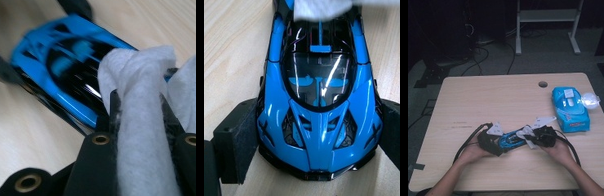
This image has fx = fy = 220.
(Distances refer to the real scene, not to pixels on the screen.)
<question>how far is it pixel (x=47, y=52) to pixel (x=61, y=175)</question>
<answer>I get 10.1 cm.</answer>
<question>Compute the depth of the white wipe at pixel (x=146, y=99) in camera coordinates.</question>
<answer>Depth: 8.0 cm.</answer>
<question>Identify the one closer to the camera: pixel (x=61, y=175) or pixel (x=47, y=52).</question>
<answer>It's pixel (x=61, y=175).</answer>
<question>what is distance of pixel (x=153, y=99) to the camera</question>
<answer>Pixel (x=153, y=99) sits about 8.0 cm away.</answer>
